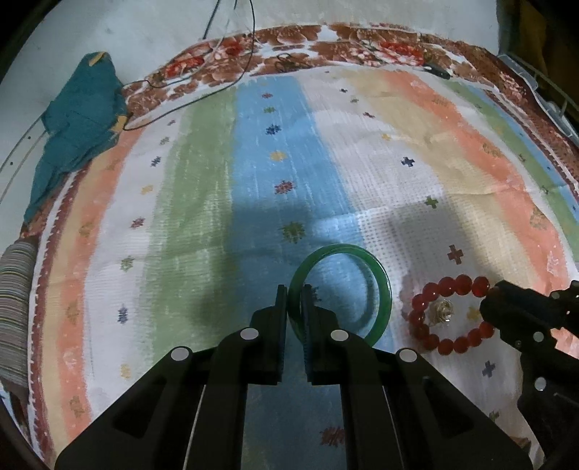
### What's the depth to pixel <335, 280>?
It's about 17.3cm away.

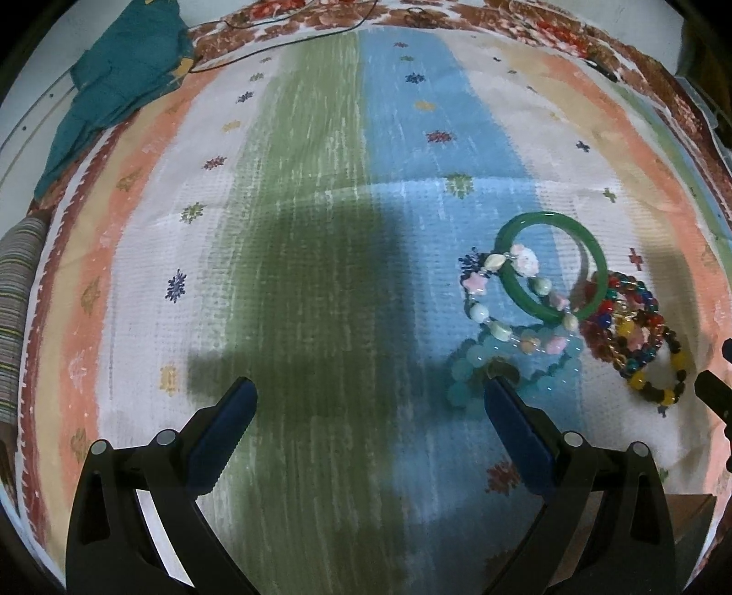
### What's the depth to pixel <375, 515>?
It's about 10.5cm away.

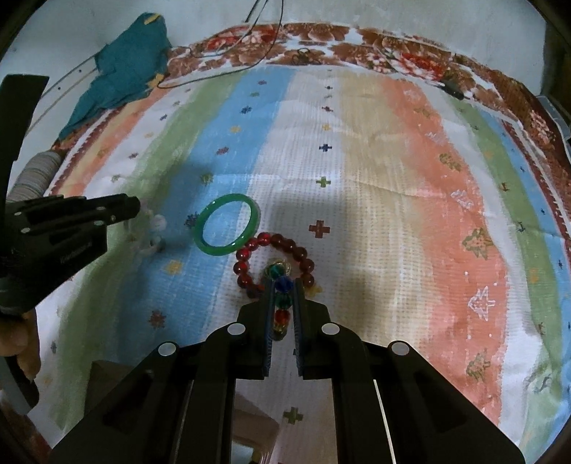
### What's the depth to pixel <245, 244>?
It's about 21.2cm away.

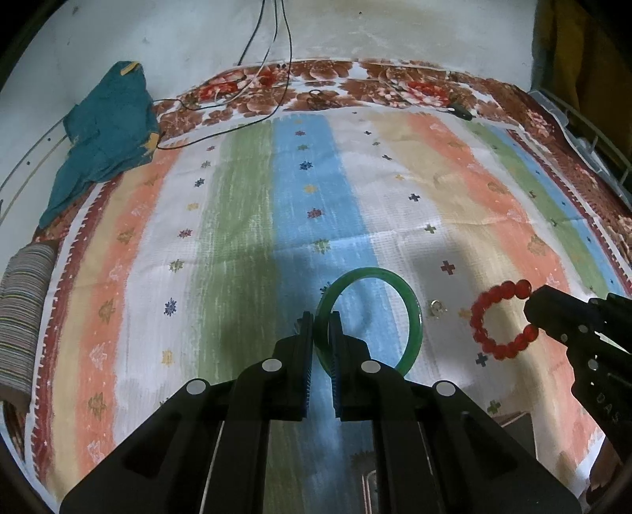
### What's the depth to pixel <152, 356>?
It's about 20.7cm away.

